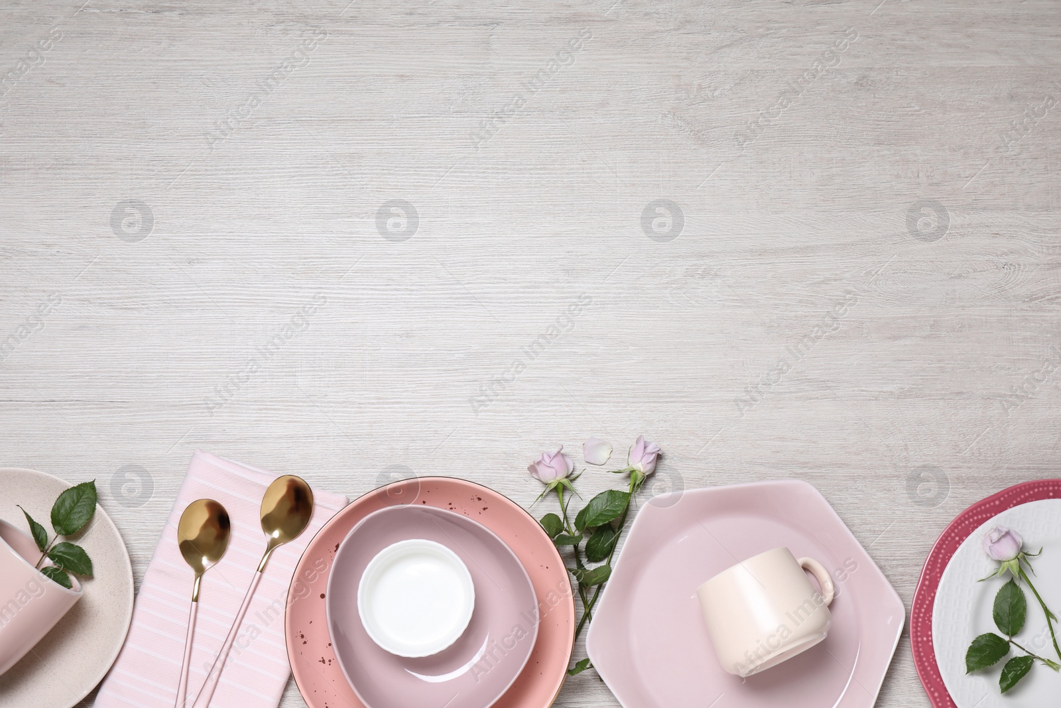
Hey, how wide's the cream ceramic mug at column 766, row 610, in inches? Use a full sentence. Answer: The estimated width of the cream ceramic mug at column 766, row 610 is 3.5 inches.
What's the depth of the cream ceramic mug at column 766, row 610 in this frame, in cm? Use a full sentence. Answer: The estimated depth of the cream ceramic mug at column 766, row 610 from the camera is 61.1 centimeters.
